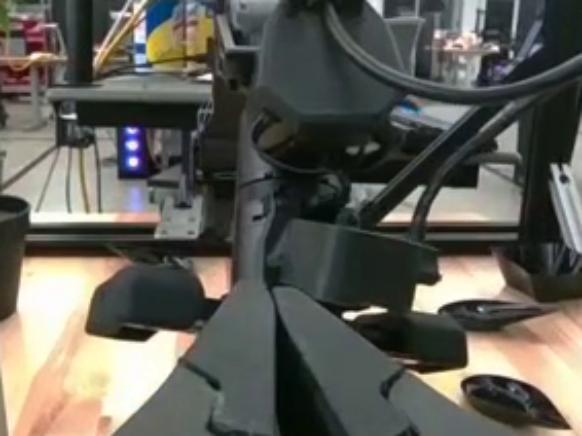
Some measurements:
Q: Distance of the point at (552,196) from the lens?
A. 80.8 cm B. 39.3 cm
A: A
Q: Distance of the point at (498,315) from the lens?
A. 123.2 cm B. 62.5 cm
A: B
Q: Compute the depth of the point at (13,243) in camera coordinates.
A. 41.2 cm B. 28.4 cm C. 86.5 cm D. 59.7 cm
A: D
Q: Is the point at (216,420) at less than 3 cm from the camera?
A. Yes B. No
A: B
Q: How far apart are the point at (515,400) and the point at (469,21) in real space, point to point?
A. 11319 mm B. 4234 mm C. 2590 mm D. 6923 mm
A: B
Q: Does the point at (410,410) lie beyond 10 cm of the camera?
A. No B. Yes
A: A
